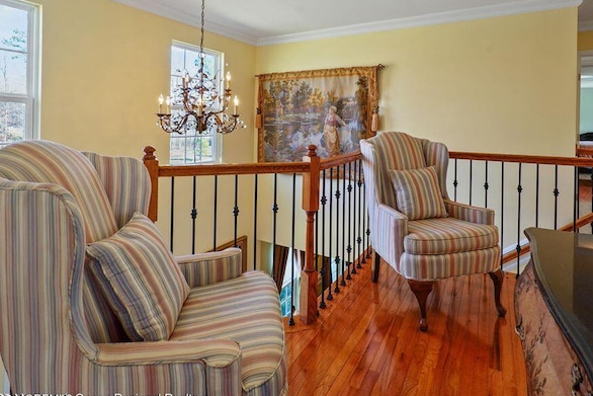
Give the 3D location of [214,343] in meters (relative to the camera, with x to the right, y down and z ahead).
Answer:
(-0.21, 0.38, 1.03)

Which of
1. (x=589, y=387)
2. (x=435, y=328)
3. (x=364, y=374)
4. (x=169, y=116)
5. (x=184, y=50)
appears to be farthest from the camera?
(x=184, y=50)

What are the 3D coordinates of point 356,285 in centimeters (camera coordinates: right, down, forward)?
(45, 65, 300)

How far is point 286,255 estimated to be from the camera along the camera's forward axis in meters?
6.78

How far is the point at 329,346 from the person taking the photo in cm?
211

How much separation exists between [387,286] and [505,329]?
0.87 meters

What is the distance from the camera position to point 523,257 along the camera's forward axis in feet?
12.2

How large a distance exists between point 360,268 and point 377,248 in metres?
0.62

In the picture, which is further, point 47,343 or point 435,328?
point 435,328

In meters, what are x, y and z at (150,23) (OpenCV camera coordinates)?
(-1.57, -1.87, 4.34)

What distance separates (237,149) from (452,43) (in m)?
2.98

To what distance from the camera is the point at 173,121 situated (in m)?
3.48

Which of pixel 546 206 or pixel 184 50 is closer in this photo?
pixel 546 206

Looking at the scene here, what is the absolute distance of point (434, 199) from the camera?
285 cm

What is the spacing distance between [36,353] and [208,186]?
4.35 metres

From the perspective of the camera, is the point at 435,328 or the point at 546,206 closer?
the point at 435,328

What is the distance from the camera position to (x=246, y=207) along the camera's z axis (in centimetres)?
593

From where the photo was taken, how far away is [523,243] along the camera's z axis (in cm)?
394

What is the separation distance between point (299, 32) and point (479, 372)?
15.0 ft

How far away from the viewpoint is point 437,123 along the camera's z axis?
14.8ft

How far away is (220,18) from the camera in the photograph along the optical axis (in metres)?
4.75

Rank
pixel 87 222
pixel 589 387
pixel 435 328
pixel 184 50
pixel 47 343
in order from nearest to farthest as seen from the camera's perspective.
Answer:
pixel 589 387, pixel 47 343, pixel 87 222, pixel 435 328, pixel 184 50

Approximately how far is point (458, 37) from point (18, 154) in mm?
4332
